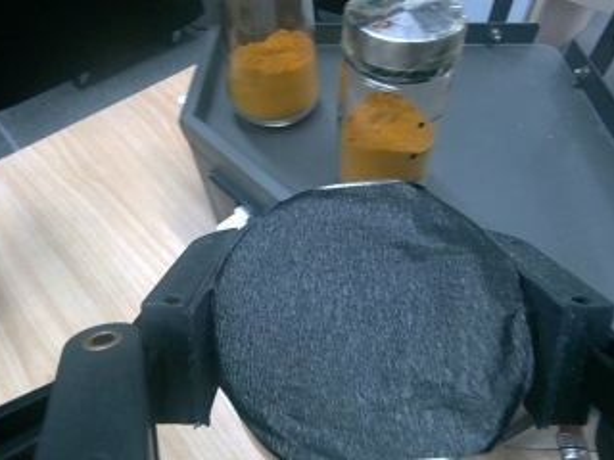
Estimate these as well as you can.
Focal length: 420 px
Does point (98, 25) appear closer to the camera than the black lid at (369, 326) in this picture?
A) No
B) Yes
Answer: A
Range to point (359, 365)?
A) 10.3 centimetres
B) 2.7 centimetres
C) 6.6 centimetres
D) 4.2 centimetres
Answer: C
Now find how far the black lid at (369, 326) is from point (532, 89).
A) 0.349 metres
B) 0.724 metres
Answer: A
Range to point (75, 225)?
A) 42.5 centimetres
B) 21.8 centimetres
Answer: A
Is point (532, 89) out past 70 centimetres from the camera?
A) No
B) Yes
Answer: A
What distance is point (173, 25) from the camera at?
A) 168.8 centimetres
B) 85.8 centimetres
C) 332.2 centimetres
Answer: A
